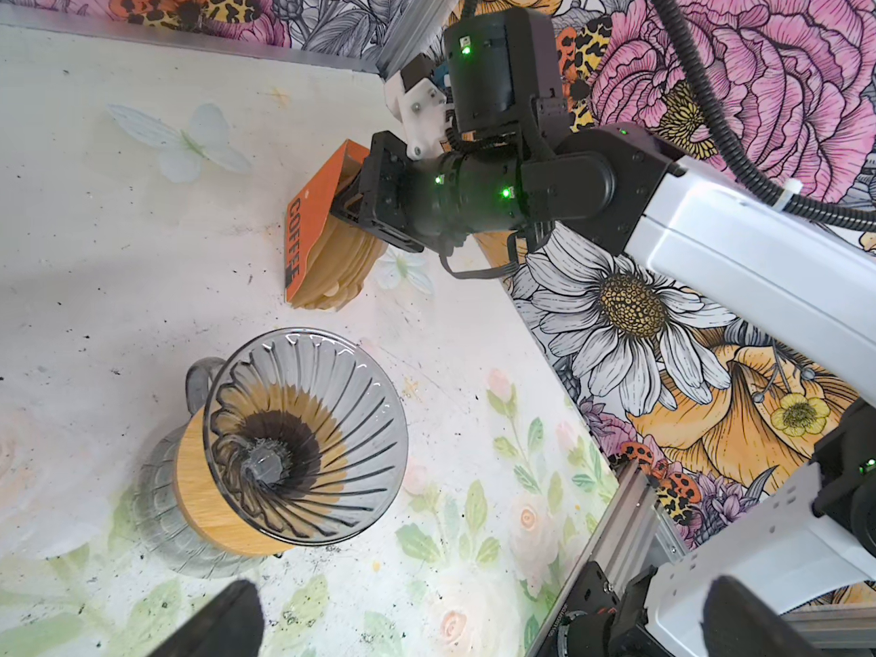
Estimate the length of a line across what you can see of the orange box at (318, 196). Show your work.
Actual size ≈ 13.0 cm
Edge pixels: (285, 262), (348, 140)
Size in the image = sqrt((348 - 285)^2 + (262 - 140)^2) = 137 px
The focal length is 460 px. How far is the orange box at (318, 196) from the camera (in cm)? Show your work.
Distance = focal length * actual size / size in the image = 460 * 13.0 / 137 = 43.6 cm
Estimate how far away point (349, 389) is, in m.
0.285
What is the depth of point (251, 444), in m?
0.274
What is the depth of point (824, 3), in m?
0.465
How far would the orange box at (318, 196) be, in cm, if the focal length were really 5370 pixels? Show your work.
Distance = focal length * actual size / size in the image = 5370 * 13.0 / 137 = 509.6 cm
